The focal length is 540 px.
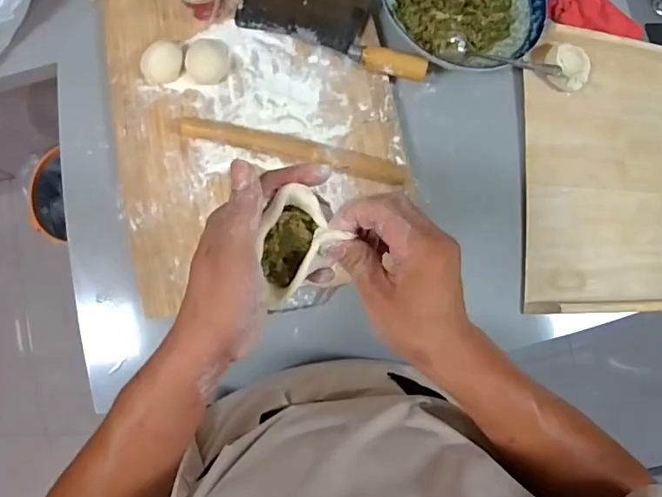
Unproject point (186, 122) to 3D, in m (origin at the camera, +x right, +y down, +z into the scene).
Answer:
(-0.176, -0.151, 0.625)

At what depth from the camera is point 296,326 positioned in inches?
26.09

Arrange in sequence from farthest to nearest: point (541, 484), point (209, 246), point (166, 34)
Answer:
point (166, 34)
point (541, 484)
point (209, 246)

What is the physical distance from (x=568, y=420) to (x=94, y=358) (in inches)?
21.85

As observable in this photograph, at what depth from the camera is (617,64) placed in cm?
69.3

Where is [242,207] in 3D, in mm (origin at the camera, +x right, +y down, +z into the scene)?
(-55, -25, 327)

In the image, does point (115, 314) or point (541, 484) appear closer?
point (541, 484)

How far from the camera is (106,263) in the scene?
0.652 m

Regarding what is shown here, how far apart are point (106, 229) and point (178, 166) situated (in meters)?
0.130

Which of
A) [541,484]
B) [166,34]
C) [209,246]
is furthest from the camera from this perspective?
[166,34]

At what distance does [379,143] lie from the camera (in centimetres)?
65.3

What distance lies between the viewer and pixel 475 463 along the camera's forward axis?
0.370 metres

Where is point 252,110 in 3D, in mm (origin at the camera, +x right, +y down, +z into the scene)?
(-99, -172, 652)

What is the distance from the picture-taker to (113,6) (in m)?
0.641

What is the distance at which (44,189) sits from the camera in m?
1.101

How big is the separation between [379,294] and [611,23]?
2.107 ft

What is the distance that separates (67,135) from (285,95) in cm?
30.2

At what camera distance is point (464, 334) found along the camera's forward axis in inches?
14.48

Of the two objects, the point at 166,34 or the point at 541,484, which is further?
the point at 166,34

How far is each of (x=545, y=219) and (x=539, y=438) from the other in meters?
0.387

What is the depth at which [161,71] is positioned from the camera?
0.630 m

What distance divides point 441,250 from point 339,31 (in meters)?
0.417
